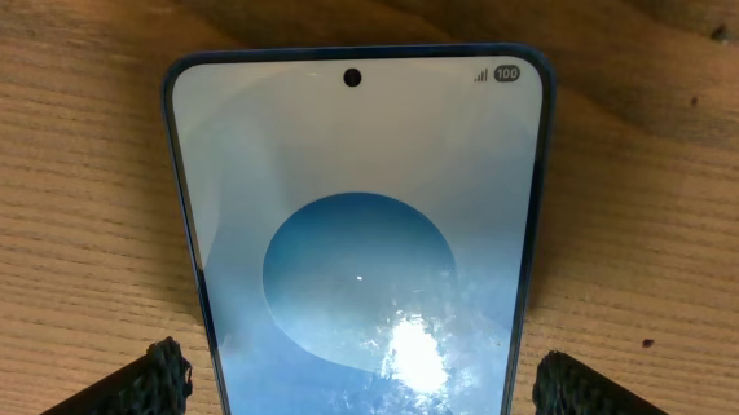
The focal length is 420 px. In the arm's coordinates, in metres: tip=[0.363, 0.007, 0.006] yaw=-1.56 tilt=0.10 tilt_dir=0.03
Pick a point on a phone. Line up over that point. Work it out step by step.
Phone: at (361, 151)
Spot straight below the gripper: (356, 356)
Error right in the image: about 0.001 m
Error up in the image: about 0.049 m
Image right, in the arm's axes = (cos(yaw), sin(yaw)) = (cos(-1.56), sin(-1.56)) = (0.011, -1.000)
Image up, in the arm's axes = (-sin(yaw), cos(yaw)) = (1.000, 0.011)
Move = error right * image right + error up * image up = 0.001 * (0.011, -1.000) + 0.049 * (1.000, 0.011) = (0.049, 0.000) m
Goal = tip + move = (0.363, 0.007) + (0.049, 0.000) = (0.412, 0.007) m
Distance to move = sqrt(0.049^2 + 0.000^2) = 0.049 m
Already lined up (within 0.02 m)? 0.049 >= 0.02, so no
